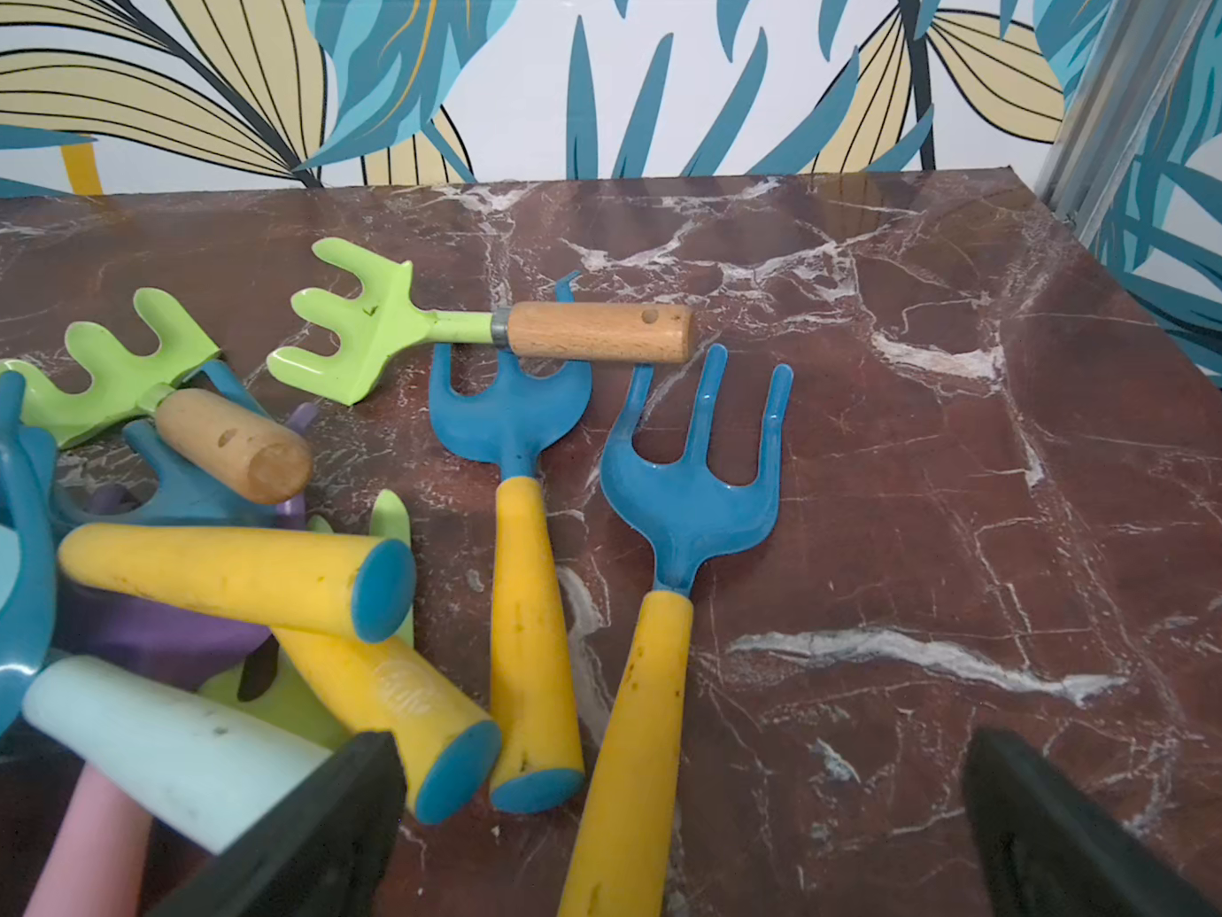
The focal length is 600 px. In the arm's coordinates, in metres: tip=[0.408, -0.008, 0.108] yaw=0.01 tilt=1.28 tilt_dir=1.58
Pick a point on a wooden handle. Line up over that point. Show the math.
Wooden handle: at (237, 444)
Where the gripper would land: (677, 896)
Offset right in the image ≈ -0.140 m
Offset up in the image ≈ 0.096 m
Image right, in the arm's axes = (cos(yaw), sin(yaw)) = (cos(0.01), sin(0.01)) = (1.000, 0.010)
Image up, in the arm's axes = (-sin(yaw), cos(yaw)) = (-0.010, 1.000)
Move = offset right · image right + offset up · image up = -0.140 · (1.000, 0.010) + 0.096 · (-0.010, 1.000) = (-0.141, 0.095) m
New position = tip + move = (0.408, -0.008) + (-0.141, 0.095) = (0.267, 0.087) m
Length of the move = √((-0.141)² + 0.095²) = 0.170 m
Lined up before the move (within 0.02 m)? 0.170 ≥ 0.02, so no
